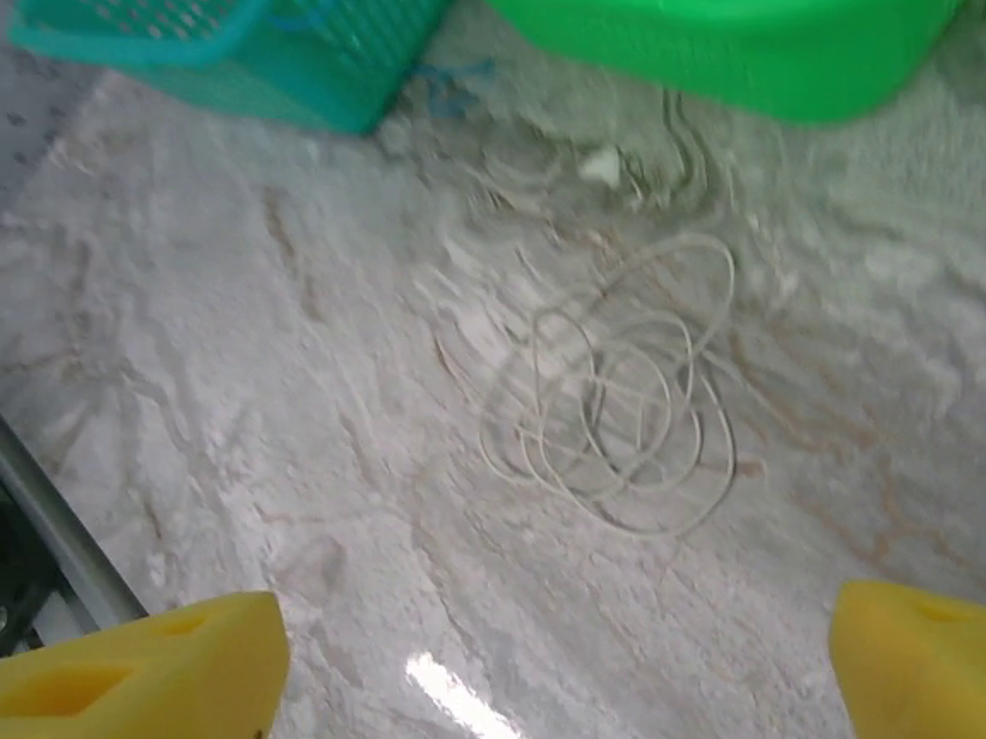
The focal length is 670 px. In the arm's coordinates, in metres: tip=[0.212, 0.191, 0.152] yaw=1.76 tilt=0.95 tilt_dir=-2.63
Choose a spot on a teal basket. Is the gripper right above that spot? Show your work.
Teal basket: pixel (305, 40)
Going straight down, the gripper lands at: (744, 648)
Error right in the image ≈ -0.150 m
Error up in the image ≈ 0.267 m
Image right, in the arm's axes = (cos(yaw), sin(yaw)) = (cos(1.76), sin(1.76)) = (-0.188, 0.982)
Image up, in the arm's axes = (-sin(yaw), cos(yaw)) = (-0.982, -0.188)
Move = error right · image right + error up · image up = -0.150 · (-0.188, 0.982) + 0.267 · (-0.982, -0.188) = (-0.234, -0.197) m
Target = tip + move = (0.212, 0.191) + (-0.234, -0.197) = (-0.022, -0.006) m
Distance to move = √((-0.234)² + (-0.197)²) = 0.306 m
Lined up (within 0.02 m)? 0.306 ≥ 0.02, so no
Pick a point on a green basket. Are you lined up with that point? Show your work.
Green basket: pixel (800, 14)
Going straight down, the gripper lands at: (744, 648)
Error right in the image ≈ 0.054 m
Error up in the image ≈ 0.147 m
Image right, in the arm's axes = (cos(yaw), sin(yaw)) = (cos(1.76), sin(1.76)) = (-0.188, 0.982)
Image up, in the arm's axes = (-sin(yaw), cos(yaw)) = (-0.982, -0.188)
Move = error right · image right + error up · image up = 0.054 · (-0.188, 0.982) + 0.147 · (-0.982, -0.188) = (-0.155, 0.025) m
Target = tip + move = (0.212, 0.191) + (-0.155, 0.025) = (0.057, 0.216) m
Distance to move = √((-0.155)² + 0.025²) = 0.157 m
Lined up (within 0.02 m)? 0.157 ≥ 0.02, so no
